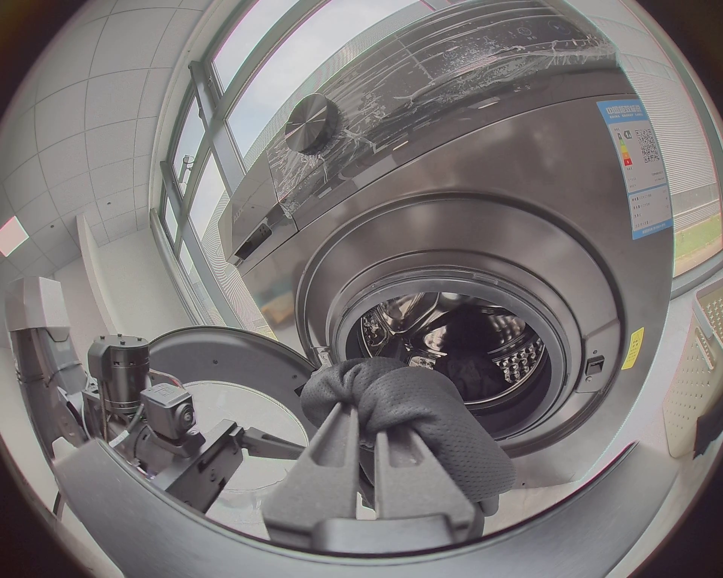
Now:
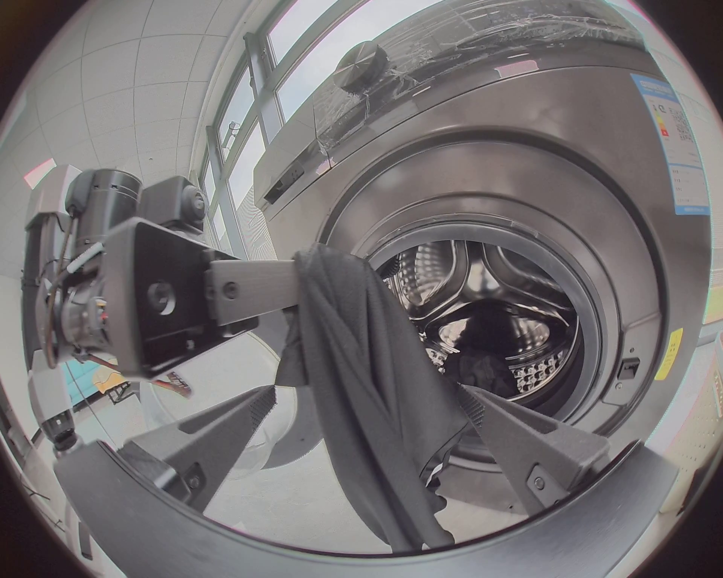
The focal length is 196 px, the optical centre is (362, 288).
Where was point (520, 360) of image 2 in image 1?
[503, 351]
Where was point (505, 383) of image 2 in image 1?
[492, 379]
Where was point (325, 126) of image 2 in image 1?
[285, 190]
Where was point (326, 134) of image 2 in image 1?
[288, 198]
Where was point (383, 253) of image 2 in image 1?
[362, 304]
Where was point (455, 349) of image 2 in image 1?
[442, 352]
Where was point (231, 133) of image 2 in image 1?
[185, 167]
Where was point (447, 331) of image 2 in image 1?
[431, 336]
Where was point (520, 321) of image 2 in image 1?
[497, 317]
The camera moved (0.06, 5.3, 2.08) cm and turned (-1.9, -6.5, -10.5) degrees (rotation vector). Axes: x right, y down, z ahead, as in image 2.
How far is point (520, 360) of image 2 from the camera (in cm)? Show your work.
In image 1: (503, 351)
Lens distortion: too large to triangulate
Estimated depth ≈ 41.5 cm
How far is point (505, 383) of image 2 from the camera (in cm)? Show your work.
In image 1: (492, 379)
Lens distortion: too large to triangulate
Estimated depth ≈ 30.9 cm
